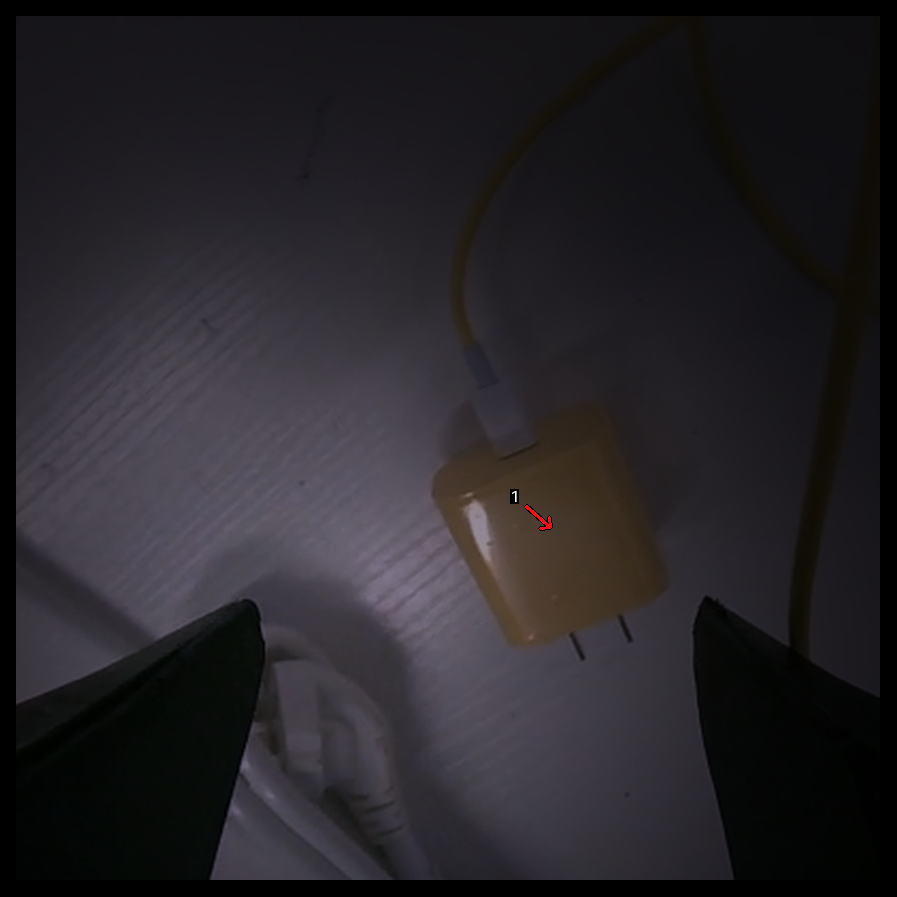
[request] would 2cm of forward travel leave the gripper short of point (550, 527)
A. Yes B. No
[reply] A
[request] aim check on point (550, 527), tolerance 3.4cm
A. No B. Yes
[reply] B
